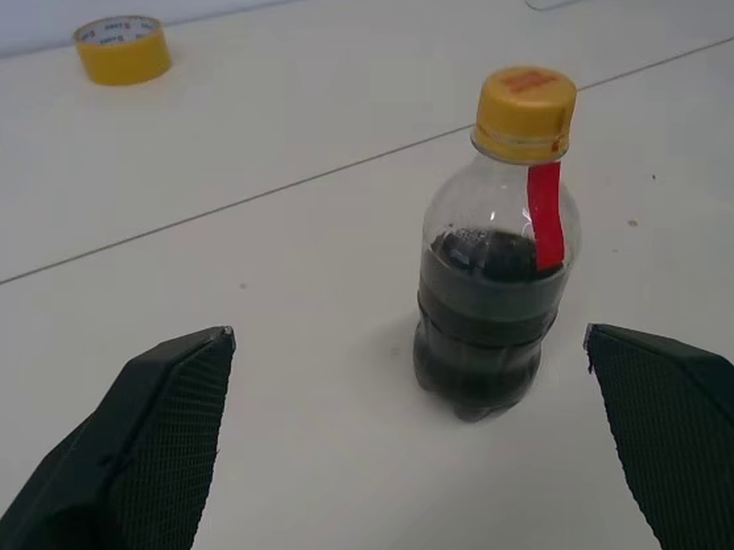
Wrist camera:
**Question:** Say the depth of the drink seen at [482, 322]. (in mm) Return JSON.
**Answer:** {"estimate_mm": 203}

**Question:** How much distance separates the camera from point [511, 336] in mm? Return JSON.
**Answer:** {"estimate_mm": 207}

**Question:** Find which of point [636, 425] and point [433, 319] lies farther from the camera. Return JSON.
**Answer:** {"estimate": "point [433, 319]"}

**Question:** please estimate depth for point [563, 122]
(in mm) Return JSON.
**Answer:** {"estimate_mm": 153}

